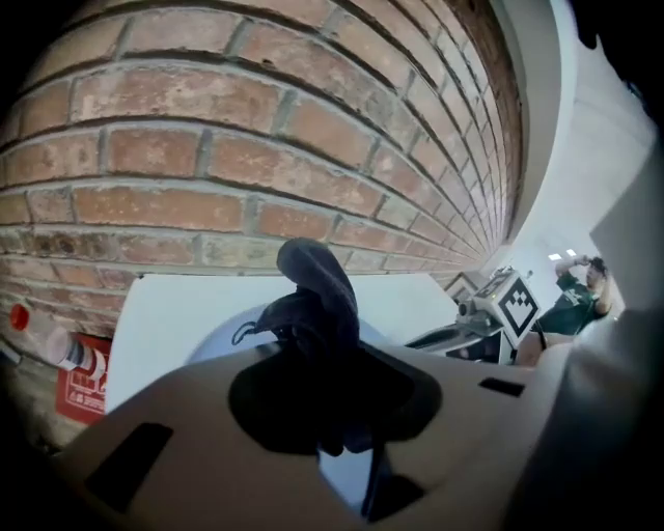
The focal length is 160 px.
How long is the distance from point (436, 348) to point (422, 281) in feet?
1.354

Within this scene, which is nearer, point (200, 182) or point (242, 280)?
point (200, 182)

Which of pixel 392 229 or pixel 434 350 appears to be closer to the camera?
pixel 434 350

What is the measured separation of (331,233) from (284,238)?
0.073 meters

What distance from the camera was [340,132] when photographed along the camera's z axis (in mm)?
147

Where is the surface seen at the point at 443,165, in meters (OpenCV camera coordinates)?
(0.217, -0.189, 0.237)

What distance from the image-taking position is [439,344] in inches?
6.09

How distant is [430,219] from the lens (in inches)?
13.35

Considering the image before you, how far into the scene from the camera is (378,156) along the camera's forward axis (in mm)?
183

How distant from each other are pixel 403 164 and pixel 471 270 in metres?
1.516

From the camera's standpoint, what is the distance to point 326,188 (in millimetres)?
189

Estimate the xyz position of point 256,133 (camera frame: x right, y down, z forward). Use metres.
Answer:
(-0.072, -0.125, 0.117)

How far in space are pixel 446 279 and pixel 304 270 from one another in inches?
44.13

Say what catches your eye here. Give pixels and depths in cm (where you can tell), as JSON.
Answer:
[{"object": "plate", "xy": [214, 347]}, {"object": "cloth", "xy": [317, 307], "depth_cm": 8.9}]

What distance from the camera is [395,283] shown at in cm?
40.9

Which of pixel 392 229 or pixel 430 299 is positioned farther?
pixel 430 299

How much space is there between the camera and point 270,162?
0.465 feet

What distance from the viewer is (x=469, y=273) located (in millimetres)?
1074
